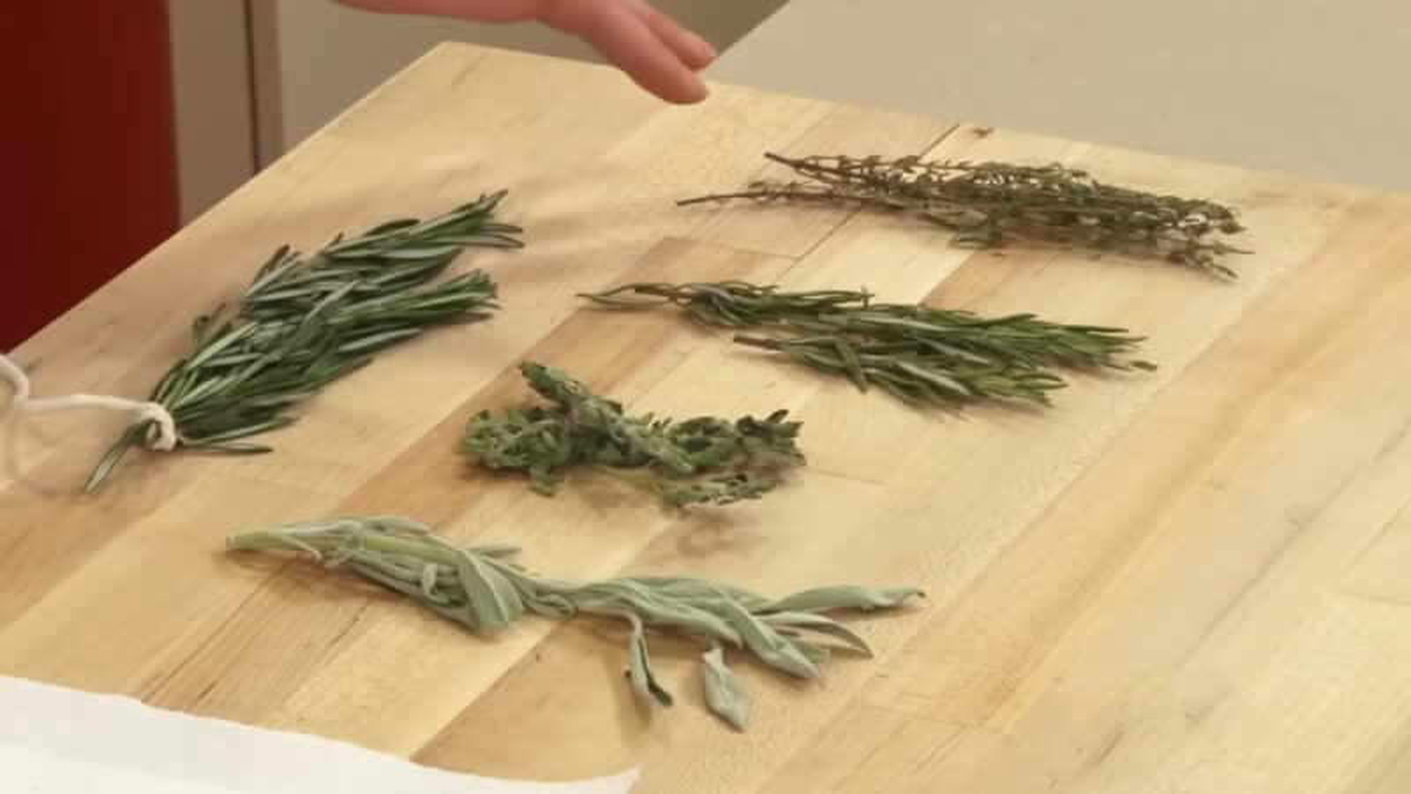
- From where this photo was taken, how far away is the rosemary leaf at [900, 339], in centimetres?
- Approximately 132.4cm.
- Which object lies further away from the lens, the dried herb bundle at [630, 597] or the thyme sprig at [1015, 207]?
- The thyme sprig.
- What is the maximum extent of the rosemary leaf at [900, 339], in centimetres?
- Approximately 17.1cm.
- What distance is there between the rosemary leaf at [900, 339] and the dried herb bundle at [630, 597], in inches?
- Approximately 6.8in.
